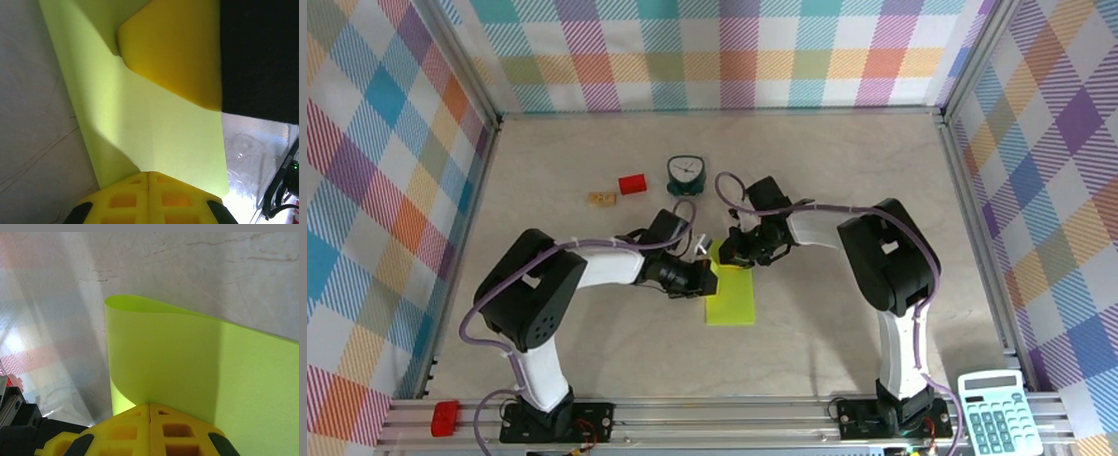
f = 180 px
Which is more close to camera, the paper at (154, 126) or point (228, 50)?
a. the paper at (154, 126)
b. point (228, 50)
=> b. point (228, 50)
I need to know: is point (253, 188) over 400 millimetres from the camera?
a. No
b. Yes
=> a. No
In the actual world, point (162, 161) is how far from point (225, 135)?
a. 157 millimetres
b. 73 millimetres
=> b. 73 millimetres
